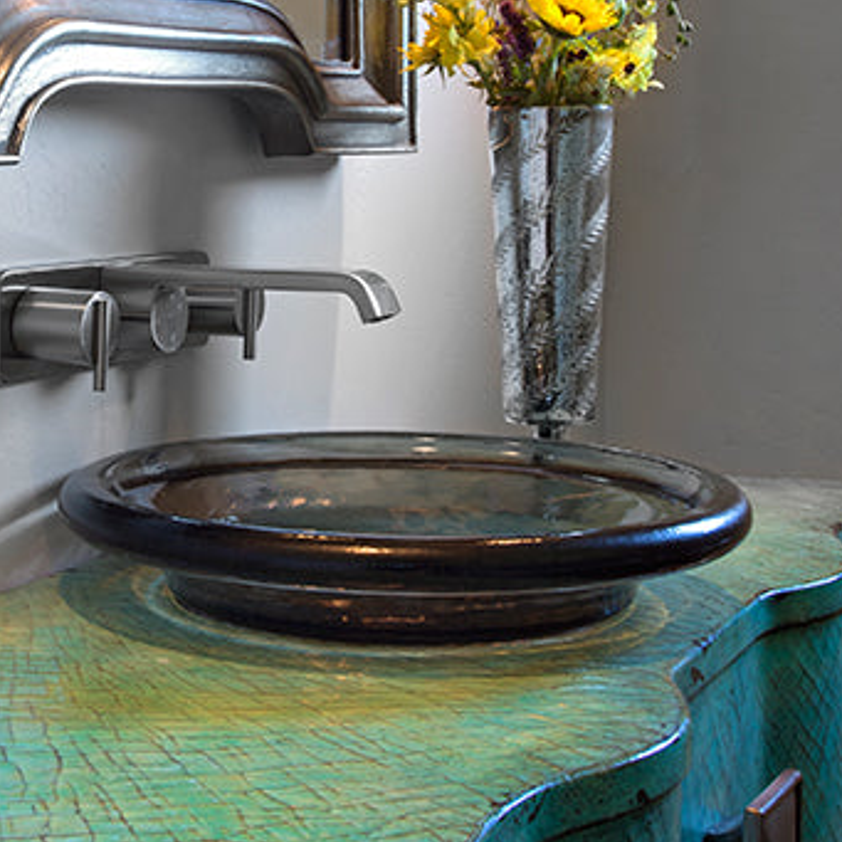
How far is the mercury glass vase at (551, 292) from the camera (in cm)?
150.7
